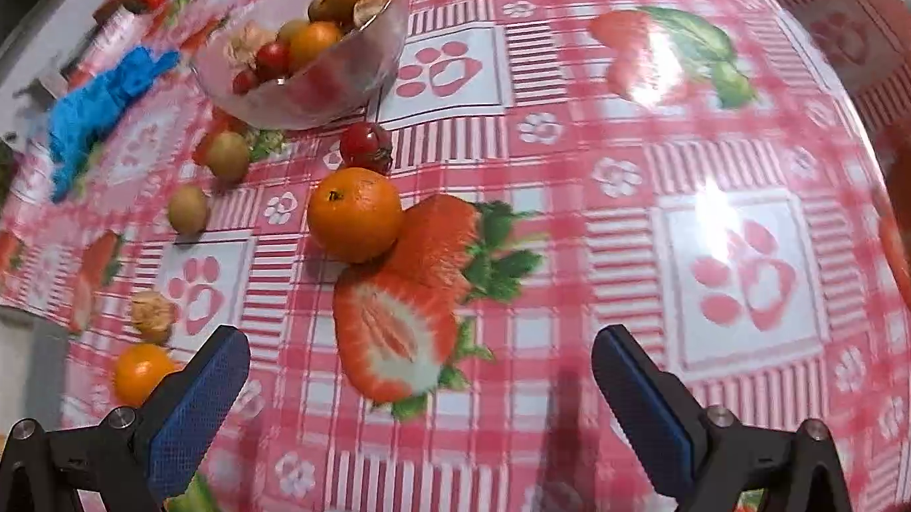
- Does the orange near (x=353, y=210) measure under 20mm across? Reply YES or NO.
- NO.
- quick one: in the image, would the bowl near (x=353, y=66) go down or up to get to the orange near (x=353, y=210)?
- Down.
